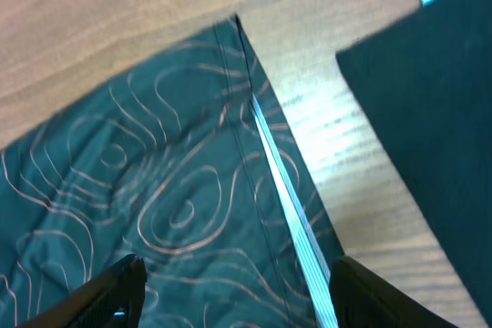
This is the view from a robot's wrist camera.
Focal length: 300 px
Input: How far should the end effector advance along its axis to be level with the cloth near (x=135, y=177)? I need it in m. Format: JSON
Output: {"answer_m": 0.162}
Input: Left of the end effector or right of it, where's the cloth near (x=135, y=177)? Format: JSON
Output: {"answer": "left"}
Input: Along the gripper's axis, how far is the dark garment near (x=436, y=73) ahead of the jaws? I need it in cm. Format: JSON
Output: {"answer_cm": 13.1}
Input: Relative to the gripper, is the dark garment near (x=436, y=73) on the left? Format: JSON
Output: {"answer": false}
